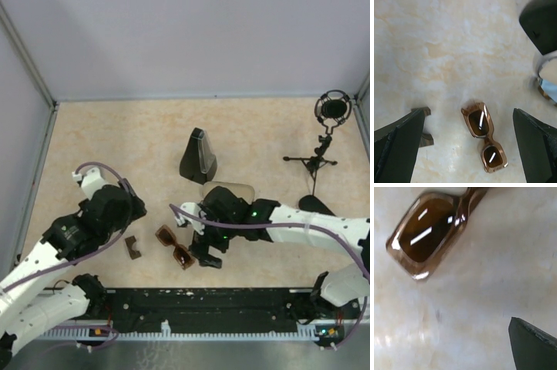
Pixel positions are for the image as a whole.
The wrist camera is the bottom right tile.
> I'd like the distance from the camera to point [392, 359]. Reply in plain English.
About 22.8 cm from the camera.
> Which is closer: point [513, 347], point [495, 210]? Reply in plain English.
Point [513, 347] is nearer the lens.
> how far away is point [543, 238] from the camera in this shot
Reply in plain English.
Somewhere near 21.0 cm.
